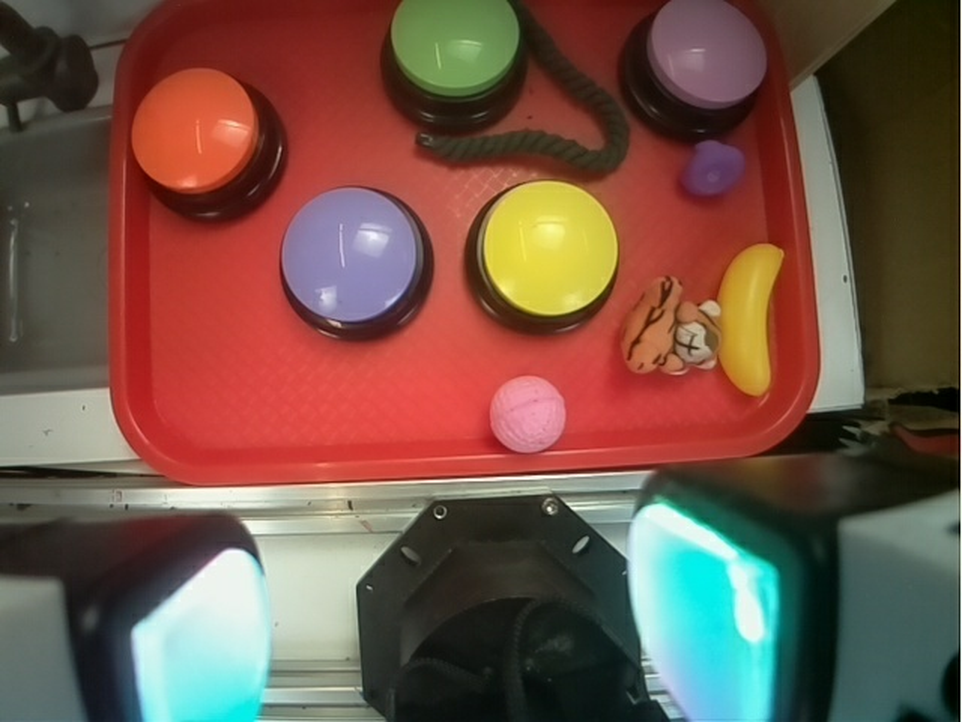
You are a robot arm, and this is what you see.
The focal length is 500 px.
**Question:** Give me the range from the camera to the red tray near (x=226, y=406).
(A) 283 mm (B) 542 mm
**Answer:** A

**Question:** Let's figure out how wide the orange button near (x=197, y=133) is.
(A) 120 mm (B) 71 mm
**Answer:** B

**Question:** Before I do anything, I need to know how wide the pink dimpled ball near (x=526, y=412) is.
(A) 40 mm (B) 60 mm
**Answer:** A

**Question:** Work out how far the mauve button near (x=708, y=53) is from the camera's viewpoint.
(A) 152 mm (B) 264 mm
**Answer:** B

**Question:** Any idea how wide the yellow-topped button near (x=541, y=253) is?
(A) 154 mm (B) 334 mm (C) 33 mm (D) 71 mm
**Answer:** D

